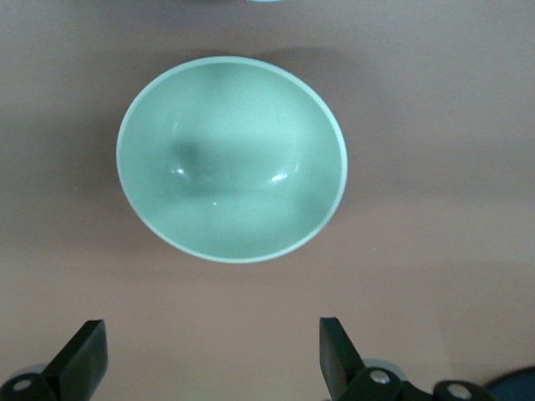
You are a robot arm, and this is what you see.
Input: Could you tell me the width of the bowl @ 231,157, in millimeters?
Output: 137 mm or so.
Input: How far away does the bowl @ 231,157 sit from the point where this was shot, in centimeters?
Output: The camera is 26.0 cm from the bowl @ 231,157.
